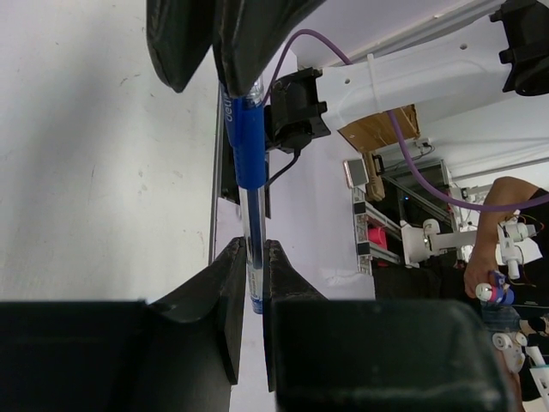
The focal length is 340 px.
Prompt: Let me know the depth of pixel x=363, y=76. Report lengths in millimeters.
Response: 387 mm

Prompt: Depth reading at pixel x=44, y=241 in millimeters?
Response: 270 mm

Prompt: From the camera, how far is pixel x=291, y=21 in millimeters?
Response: 84 mm

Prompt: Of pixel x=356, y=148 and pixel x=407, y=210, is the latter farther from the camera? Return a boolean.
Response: True

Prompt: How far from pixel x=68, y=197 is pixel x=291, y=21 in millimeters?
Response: 279 mm

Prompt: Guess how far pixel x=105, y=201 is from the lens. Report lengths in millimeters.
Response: 320 mm

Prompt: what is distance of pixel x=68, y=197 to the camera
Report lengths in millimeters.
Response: 293 mm

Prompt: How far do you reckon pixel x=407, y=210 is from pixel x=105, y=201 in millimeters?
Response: 2986 mm

